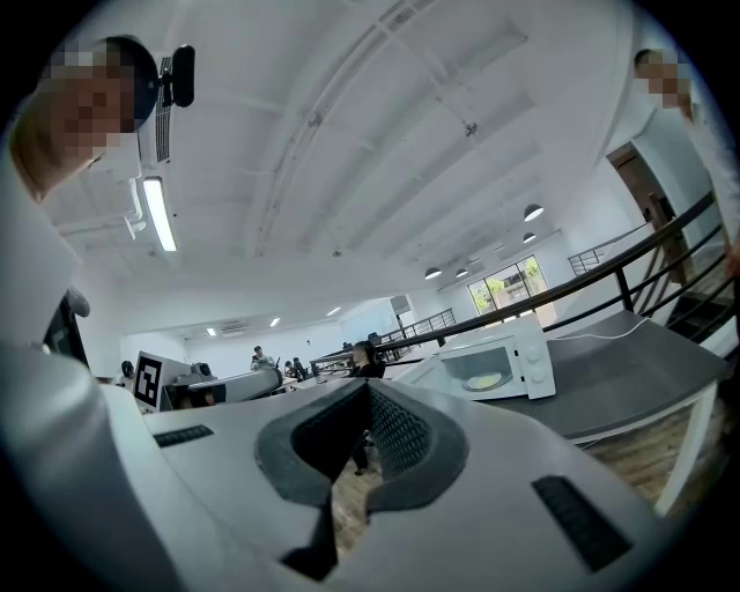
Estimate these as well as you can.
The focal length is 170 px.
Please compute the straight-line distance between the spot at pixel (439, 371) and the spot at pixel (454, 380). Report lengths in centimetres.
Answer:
The distance separating the spot at pixel (439, 371) and the spot at pixel (454, 380) is roughly 12.9 centimetres.
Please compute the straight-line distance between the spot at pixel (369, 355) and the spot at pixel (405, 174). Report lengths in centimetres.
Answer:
The distance separating the spot at pixel (369, 355) and the spot at pixel (405, 174) is roughly 358.9 centimetres.
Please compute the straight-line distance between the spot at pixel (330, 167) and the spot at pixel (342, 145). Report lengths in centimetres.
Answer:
The distance separating the spot at pixel (330, 167) and the spot at pixel (342, 145) is roughly 44.6 centimetres.
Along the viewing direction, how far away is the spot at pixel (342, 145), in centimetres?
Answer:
The spot at pixel (342, 145) appears at a camera distance of 223.7 centimetres.
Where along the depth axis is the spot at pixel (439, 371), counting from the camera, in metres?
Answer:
The spot at pixel (439, 371) has a depth from the camera of 0.742 metres.
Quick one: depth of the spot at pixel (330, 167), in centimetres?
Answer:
The z-distance from the camera to the spot at pixel (330, 167) is 256.3 centimetres.
